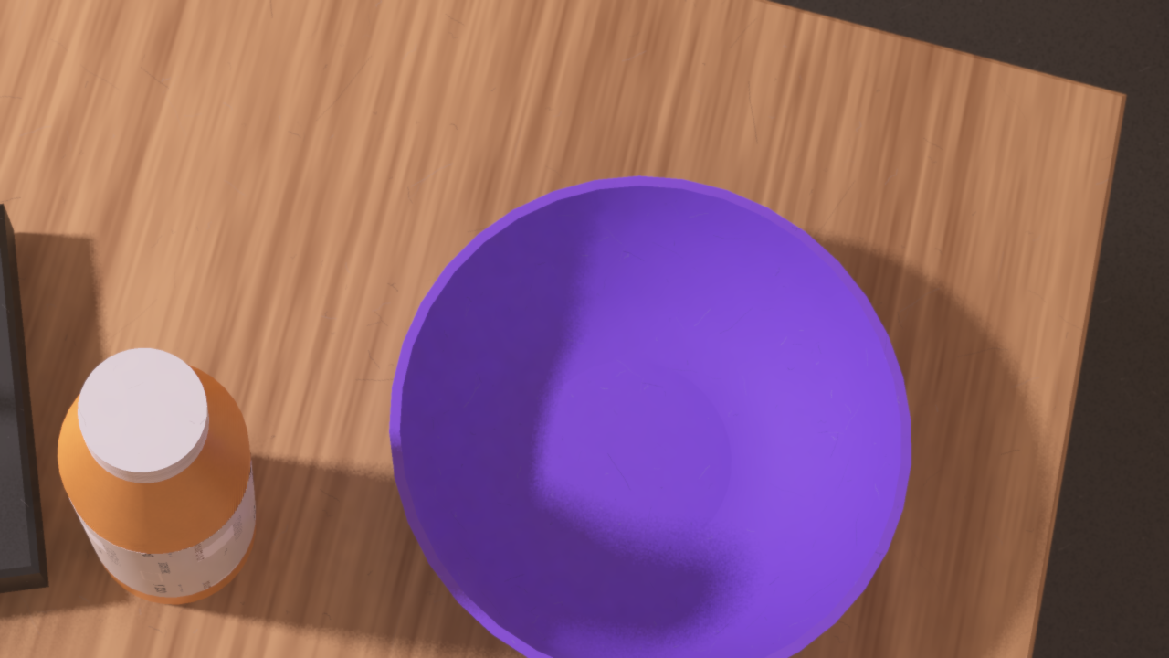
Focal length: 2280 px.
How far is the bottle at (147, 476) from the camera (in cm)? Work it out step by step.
True size: about 4.7 cm
Opposite edges: (65, 487), (252, 464)
Apparent size = sqrt((252 - 65)^2 + (487 - 464)^2) = 188 px
Distance = focal length * true size / apparent size = 2280 * 4.7 / 188 = 57.0 cm
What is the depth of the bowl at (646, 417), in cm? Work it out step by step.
True size: about 15.1 cm
Opposite edges: (390, 417), (910, 417)
Apparent size = 910 - 390 = 520 px
Distance = focal length * true size / apparent size = 2280 * 15.1 / 520 = 66.2 cm
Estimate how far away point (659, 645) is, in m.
0.666
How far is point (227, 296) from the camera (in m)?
0.700
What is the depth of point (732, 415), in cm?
70.5
